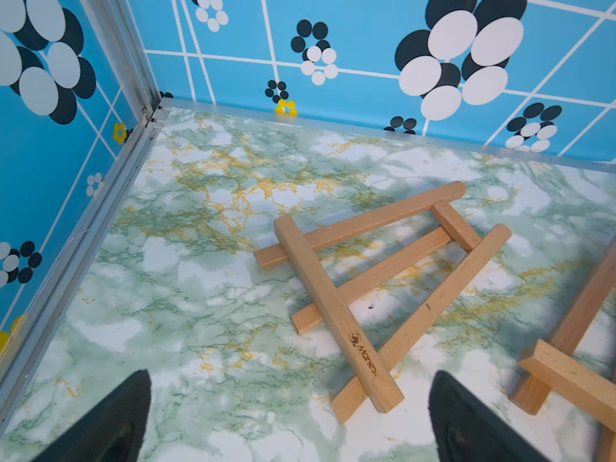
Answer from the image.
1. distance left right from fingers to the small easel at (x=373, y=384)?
0.075 metres to the right
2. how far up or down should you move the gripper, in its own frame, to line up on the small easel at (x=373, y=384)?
0.132 metres down
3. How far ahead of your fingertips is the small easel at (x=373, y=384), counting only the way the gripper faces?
0.095 metres
